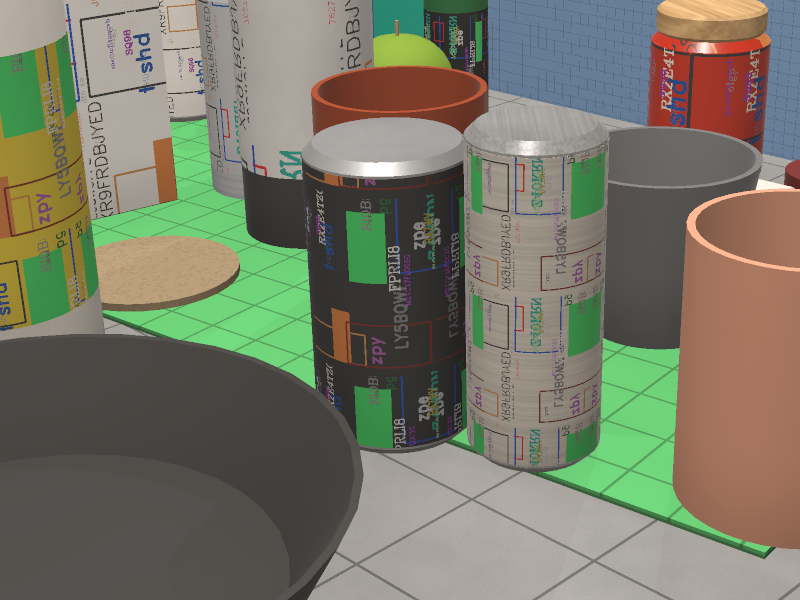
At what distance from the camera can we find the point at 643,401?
23.66 inches

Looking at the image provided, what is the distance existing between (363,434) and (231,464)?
5.4 centimetres

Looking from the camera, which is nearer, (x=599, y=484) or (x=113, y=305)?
(x=599, y=484)

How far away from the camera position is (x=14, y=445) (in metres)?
0.569

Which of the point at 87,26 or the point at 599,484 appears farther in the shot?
the point at 87,26

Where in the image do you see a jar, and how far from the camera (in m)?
(711, 67), 0.809 m

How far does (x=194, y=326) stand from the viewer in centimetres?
68.5

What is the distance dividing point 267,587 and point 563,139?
18.6 cm

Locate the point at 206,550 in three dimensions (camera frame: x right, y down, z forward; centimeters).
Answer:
(-6.9, 8.9, 50.6)

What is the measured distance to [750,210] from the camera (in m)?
0.528

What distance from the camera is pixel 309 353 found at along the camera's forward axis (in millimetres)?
653

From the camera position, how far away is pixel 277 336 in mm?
671

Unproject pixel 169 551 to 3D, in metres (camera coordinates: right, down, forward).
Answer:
(-0.082, 0.090, 0.506)

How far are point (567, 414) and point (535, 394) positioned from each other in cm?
1.6

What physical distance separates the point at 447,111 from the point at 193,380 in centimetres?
17.4

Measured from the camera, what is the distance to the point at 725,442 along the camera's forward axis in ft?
1.622

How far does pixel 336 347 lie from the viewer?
553mm

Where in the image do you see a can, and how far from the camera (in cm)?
(388, 278), 53.2 cm

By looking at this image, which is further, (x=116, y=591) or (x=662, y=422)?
(x=662, y=422)
